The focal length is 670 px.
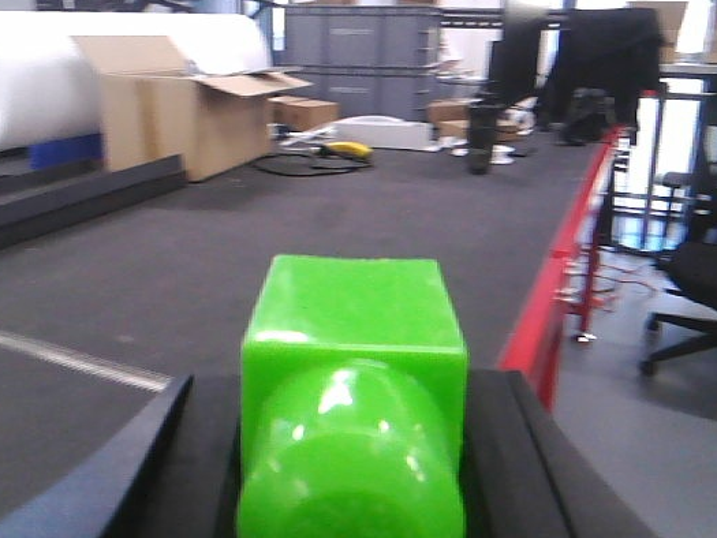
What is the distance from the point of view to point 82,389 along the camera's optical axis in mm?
757

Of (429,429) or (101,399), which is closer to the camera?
(429,429)

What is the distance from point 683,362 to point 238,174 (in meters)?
1.66

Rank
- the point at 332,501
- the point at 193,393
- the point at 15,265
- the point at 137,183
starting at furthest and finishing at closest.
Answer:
the point at 137,183, the point at 15,265, the point at 193,393, the point at 332,501

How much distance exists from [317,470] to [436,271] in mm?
53

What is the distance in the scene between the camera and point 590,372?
2.34 metres

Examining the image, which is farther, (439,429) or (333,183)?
(333,183)

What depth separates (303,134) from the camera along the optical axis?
236.6 centimetres

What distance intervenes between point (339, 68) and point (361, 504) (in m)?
2.75

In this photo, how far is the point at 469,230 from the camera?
134.5cm

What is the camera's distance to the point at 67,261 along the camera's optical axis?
1173mm

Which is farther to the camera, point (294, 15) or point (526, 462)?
point (294, 15)

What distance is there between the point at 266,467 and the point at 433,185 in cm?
168.3

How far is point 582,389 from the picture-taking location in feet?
7.32

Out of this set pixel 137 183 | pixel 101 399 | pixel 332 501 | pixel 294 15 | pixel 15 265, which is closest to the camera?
pixel 332 501

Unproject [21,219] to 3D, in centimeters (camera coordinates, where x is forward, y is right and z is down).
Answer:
(126.0, -63.9, -9.5)

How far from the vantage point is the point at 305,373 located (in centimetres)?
9.7

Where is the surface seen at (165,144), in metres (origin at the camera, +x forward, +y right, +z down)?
(1.668, -0.485, -0.315)

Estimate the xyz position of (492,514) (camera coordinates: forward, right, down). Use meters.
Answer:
(0.088, 0.017, 0.031)

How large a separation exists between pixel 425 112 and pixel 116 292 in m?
1.86

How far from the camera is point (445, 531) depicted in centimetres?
8.8

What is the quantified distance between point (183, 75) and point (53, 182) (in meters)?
0.45

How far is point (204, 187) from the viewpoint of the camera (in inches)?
67.73
